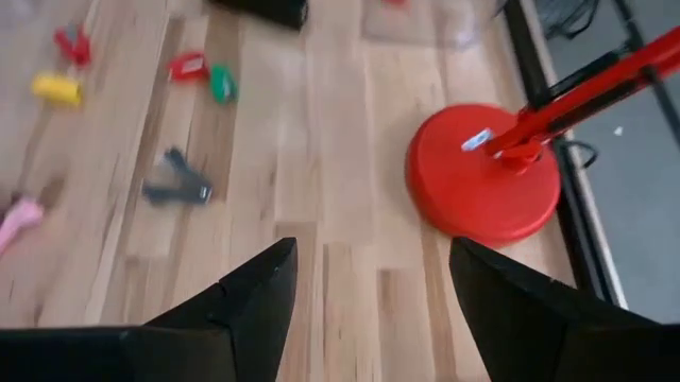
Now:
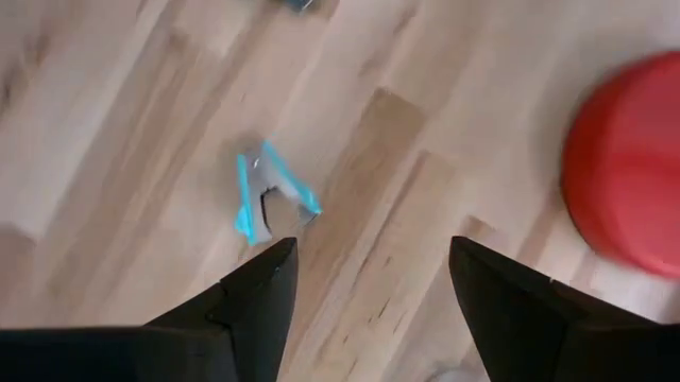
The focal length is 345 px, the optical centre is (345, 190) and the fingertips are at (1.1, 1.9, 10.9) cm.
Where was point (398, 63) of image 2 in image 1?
[281, 200]
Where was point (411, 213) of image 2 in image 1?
[338, 290]
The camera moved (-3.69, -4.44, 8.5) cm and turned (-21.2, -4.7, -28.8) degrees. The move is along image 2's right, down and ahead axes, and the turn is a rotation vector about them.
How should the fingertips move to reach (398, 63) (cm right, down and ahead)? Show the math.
Match in image 1: (281, 200)
Lens distortion: small
Without the rotation = (281, 200) rotated by (21.2, 4.7, 28.8) degrees = (342, 46)
Disparity in x = 342 − 398 = -56 px
Pixels from centre = 342 − 345 = -3 px
Depth = (focal length × move right − pixels from centre × move ahead) / disparity = (345 × (-3.69) − (-3) × 8.5) / (-56) = (-1273.05 − (-25.5)) / (-56) = -1247.55 / (-56) = 22.3 cm
Right of the camera = (x − centre x) × depth / focal length = (398 − 345) × 22.3 / 345 = 3.4 cm
Down from the camera = (y − centre y) × depth / focal length = (63 − 190) × 22.3 / 345 = -8.2 cm
Offset = (right, down, depth) − fingertips = (3.4, -8.2, 22.3) − (1.1, 1.9, 10.9) = (2.3, -10.1, 11.4) cm
Between the fingers? no
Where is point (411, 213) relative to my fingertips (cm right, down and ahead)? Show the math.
Match in image 1: (338, 290)
Lens distortion: small
Without the rotation = (338, 290) rotated by (21.2, 4.7, 28.8) degrees = (351, 156)
Disparity in x = 351 − 411 = -60 px
Pixels from centre = 351 − 345 = 6 px
Depth = (focal length × move right − pixels from centre × move ahead) / disparity = (345 × (-3.69) − 6 × 8.5) / (-60) = (-1273.05 − 51) / (-60) = -1324.05 / (-60) = 22.1 cm
Right of the camera = (x − centre x) × depth / focal length = (411 − 345) × 22.1 / 345 = 4.2 cm
Down from the camera = (y − centre y) × depth / focal length = (213 − 190) × 22.1 / 345 = 1.5 cm
Offset = (right, down, depth) − fingertips = (4.2, 1.5, 22.1) − (1.1, 1.9, 10.9) = (3.1, -0.4, 11.2) cm
Between the fingers? no
